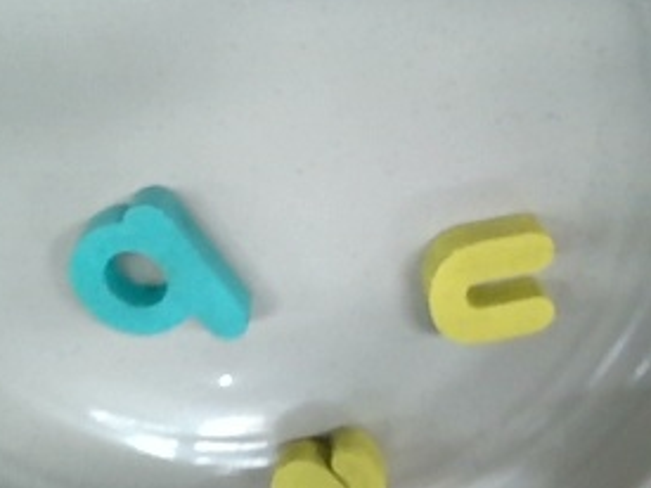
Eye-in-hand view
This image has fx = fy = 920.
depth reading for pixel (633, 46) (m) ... 0.155
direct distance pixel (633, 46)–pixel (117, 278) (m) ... 0.100
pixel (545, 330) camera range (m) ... 0.182
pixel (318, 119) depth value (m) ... 0.163
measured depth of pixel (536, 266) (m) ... 0.172
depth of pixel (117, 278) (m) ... 0.172
